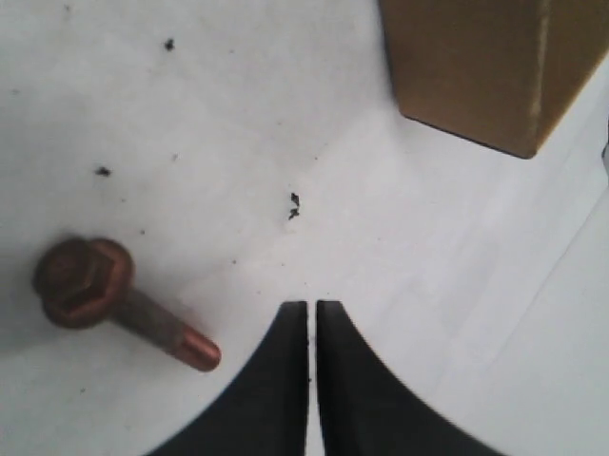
Which one is more distant from the lens: the spot at pixel (262, 22) or the spot at pixel (313, 168)?
The spot at pixel (313, 168)

I'm trying to tell which is farther from the camera, the spot at pixel (25, 387) or the spot at pixel (540, 304).
The spot at pixel (540, 304)

Depth of the spot at pixel (348, 351) from the viewer (metres)?
0.09 m

Tell me how far into the scene the spot at pixel (359, 207) sits, measured from the camera. In metres, please.
0.19 m

How far off is the spot at pixel (133, 205) from whoever took this picture (metres)?
0.11 m

how far the spot at pixel (540, 304) from the spot at pixel (262, 22)
In metres, please.
0.62 m

The spot at pixel (25, 387) is how far from the spot at pixel (348, 351) (metres)?
0.08 m

